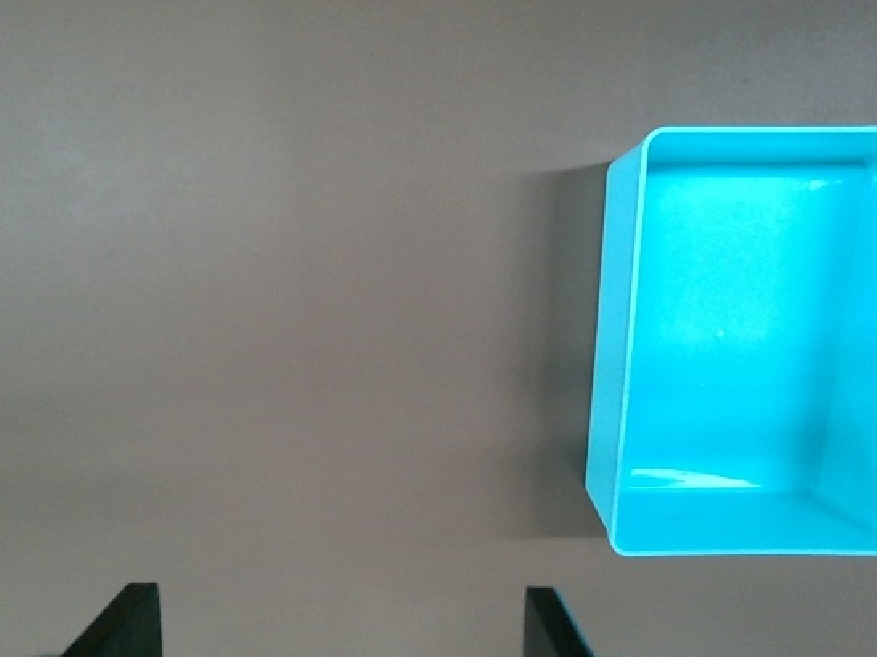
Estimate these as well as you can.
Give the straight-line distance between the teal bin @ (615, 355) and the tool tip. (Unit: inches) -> 13.4 in
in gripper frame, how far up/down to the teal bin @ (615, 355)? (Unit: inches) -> 1.5 in up
